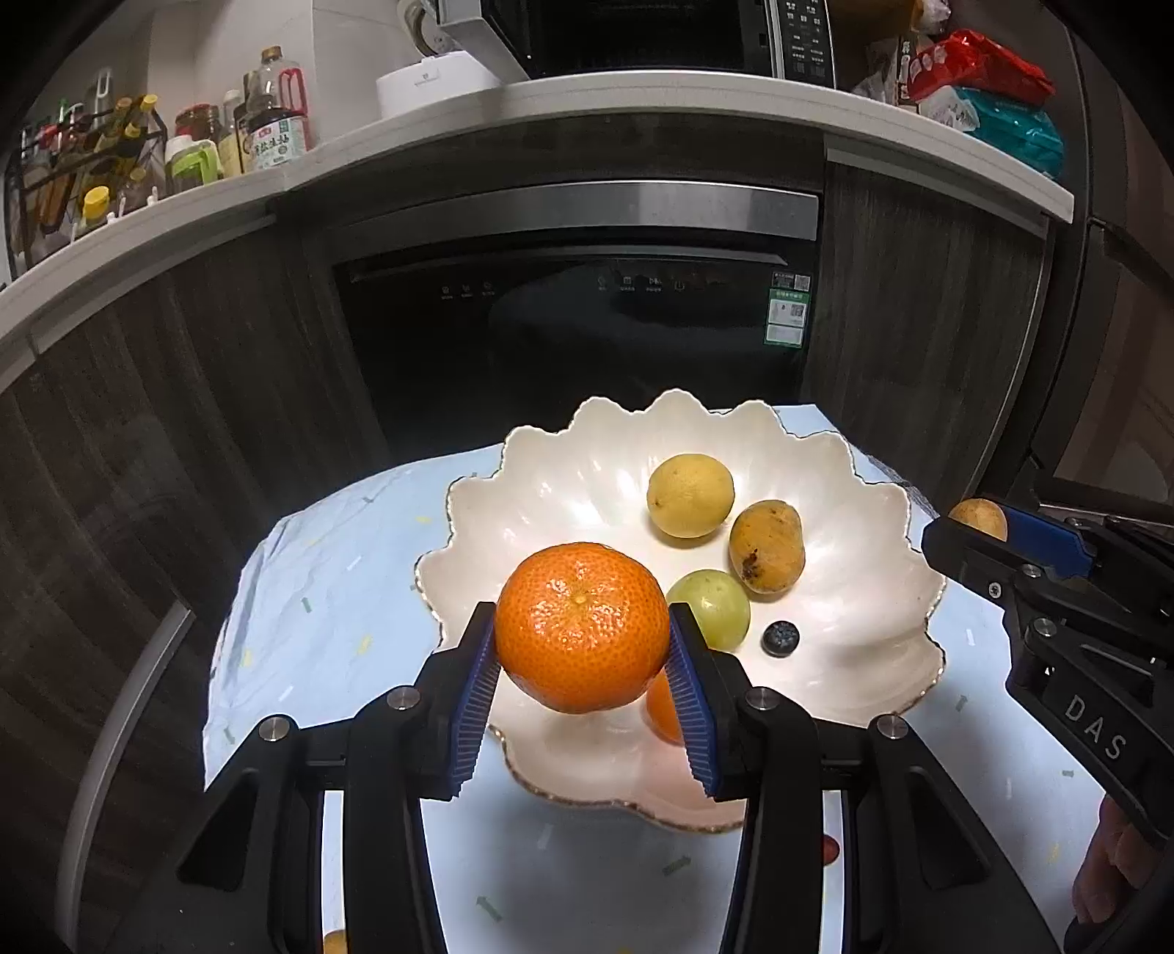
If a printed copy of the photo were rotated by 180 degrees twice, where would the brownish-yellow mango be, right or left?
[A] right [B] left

[A] right

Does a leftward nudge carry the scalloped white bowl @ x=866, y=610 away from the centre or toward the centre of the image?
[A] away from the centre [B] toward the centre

[B] toward the centre

